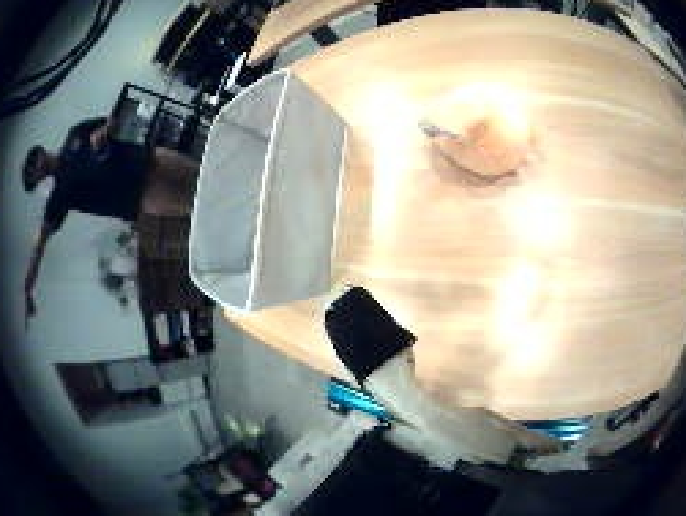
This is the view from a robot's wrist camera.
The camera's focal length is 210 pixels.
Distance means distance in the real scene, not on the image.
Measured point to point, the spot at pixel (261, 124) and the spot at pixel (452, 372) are 561 millimetres apart.
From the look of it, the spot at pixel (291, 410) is 1567 millimetres from the camera.
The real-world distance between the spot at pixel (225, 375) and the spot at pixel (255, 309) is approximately 2754 millimetres.
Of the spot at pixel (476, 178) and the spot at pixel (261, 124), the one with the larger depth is the spot at pixel (261, 124).
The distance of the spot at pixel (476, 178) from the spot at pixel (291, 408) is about 2047 millimetres.
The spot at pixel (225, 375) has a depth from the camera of 2185 millimetres.
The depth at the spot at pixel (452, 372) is 254 millimetres.
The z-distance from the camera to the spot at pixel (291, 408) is 1569 millimetres.
